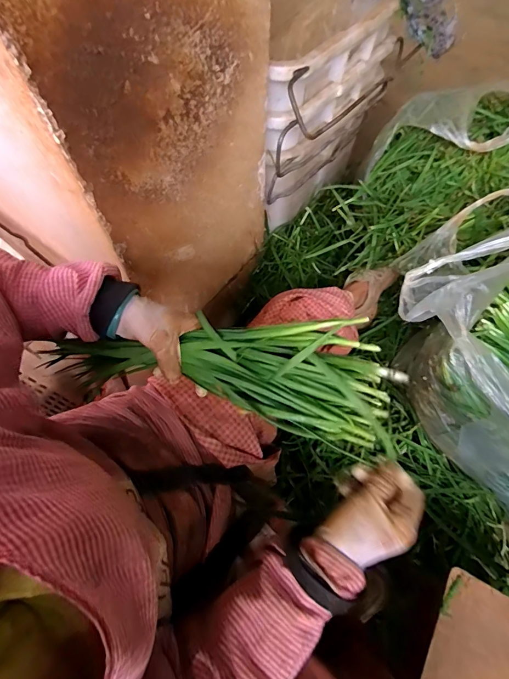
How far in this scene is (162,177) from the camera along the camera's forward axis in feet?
1.59

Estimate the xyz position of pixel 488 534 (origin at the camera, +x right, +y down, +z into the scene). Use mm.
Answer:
(457, 380, 694)

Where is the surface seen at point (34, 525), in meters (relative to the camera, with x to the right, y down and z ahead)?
(-0.128, 0.108, 0.207)

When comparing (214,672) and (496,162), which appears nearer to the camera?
(214,672)

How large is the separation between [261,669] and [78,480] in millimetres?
216

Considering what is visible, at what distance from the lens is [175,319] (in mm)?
394

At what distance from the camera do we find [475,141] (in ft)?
2.29

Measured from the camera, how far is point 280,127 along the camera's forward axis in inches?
25.98

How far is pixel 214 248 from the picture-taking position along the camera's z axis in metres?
0.70

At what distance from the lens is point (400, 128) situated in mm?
780

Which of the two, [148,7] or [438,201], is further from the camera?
[438,201]

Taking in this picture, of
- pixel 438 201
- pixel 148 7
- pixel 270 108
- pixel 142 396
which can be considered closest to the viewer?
pixel 148 7

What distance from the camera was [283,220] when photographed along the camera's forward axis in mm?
912

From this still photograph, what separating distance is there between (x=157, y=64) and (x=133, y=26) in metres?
0.04

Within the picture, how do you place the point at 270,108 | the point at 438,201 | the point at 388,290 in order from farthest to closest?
the point at 388,290 → the point at 438,201 → the point at 270,108

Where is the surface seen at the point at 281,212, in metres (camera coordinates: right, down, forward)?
(0.068, -0.318, 0.893)

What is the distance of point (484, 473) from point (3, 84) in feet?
2.71

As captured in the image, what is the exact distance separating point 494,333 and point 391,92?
117.4 cm

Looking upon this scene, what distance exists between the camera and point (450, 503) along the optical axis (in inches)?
27.50

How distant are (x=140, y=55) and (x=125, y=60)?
21mm

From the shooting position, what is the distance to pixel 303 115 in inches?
26.10

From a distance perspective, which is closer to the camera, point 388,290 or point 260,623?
point 260,623

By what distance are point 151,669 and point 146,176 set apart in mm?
506
